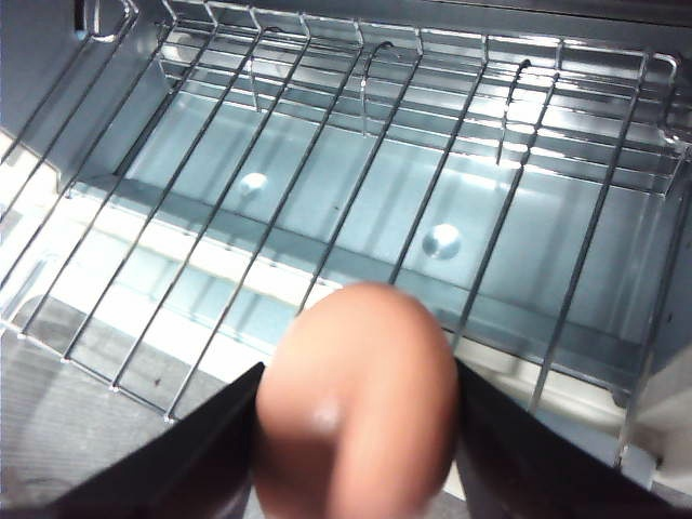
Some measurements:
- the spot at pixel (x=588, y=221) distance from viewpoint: 20cm
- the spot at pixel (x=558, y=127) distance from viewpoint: 20cm
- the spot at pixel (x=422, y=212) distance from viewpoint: 18cm
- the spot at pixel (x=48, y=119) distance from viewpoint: 23cm
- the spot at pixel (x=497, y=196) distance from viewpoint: 21cm
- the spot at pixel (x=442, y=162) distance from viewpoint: 19cm
